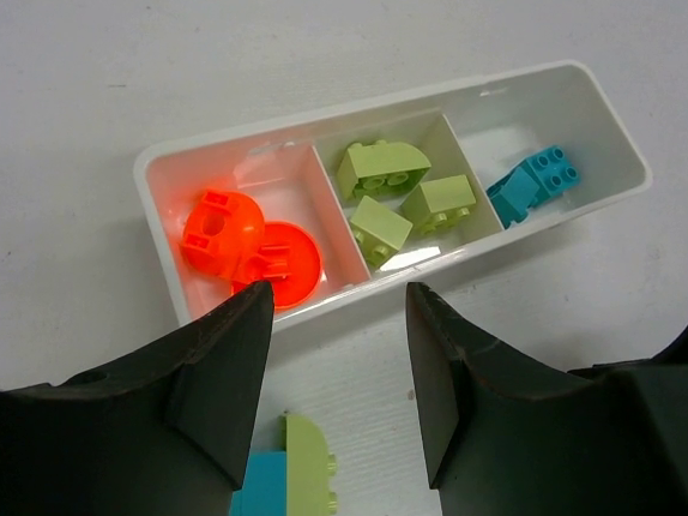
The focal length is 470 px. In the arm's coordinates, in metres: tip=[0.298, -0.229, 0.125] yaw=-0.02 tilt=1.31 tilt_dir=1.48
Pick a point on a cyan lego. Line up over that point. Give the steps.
Cyan lego: at (255, 492)
Spot straight below the gripper: (298, 354)
Offset right in the image ≈ -0.019 m
Offset up in the image ≈ -0.064 m
Image right, in the arm's axes = (cos(yaw), sin(yaw)) = (cos(-0.02), sin(-0.02)) = (1.000, -0.020)
Image up, in the arm's axes = (-sin(yaw), cos(yaw)) = (0.020, 1.000)
Move = offset right * image right + offset up * image up = -0.019 * (1.000, -0.020) + (-0.064) * (0.020, 1.000) = (-0.020, -0.064) m
Target = tip + move = (0.298, -0.229) + (-0.020, -0.064) = (0.278, -0.293) m
Length of the move = sqrt((-0.020)^2 + (-0.064)^2) = 0.067 m
Already lined up (within 0.02 m)? 0.067 >= 0.02, so no
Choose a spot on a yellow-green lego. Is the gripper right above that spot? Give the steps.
Yellow-green lego: at (307, 468)
Spot straight below the gripper: (298, 354)
Offset right in the image ≈ 0.003 m
Offset up in the image ≈ -0.055 m
Image right, in the arm's axes = (cos(yaw), sin(yaw)) = (cos(-0.02), sin(-0.02)) = (1.000, -0.020)
Image up, in the arm's axes = (-sin(yaw), cos(yaw)) = (0.020, 1.000)
Move = offset right * image right + offset up * image up = 0.003 * (1.000, -0.020) + (-0.055) * (0.020, 1.000) = (0.002, -0.055) m
Target = tip + move = (0.298, -0.229) + (0.002, -0.055) = (0.300, -0.284) m
Length of the move = sqrt(0.002^2 + (-0.055)^2) = 0.055 m
Lined up (within 0.02 m)? 0.055 >= 0.02, so no
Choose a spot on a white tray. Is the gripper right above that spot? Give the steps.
White tray: at (155, 201)
Spot straight below the gripper: (298, 354)
Offset right in the image ≈ -0.073 m
Offset up in the image ≈ 0.054 m
Image right, in the arm's axes = (cos(yaw), sin(yaw)) = (cos(-0.02), sin(-0.02)) = (1.000, -0.020)
Image up, in the arm's axes = (-sin(yaw), cos(yaw)) = (0.020, 1.000)
Move = offset right * image right + offset up * image up = -0.073 * (1.000, -0.020) + 0.054 * (0.020, 1.000) = (-0.072, 0.055) m
Target = tip + move = (0.298, -0.229) + (-0.072, 0.055) = (0.226, -0.174) m
Length of the move = sqrt((-0.072)^2 + 0.055^2) = 0.091 m
Lined up (within 0.02 m)? 0.091 >= 0.02, so no
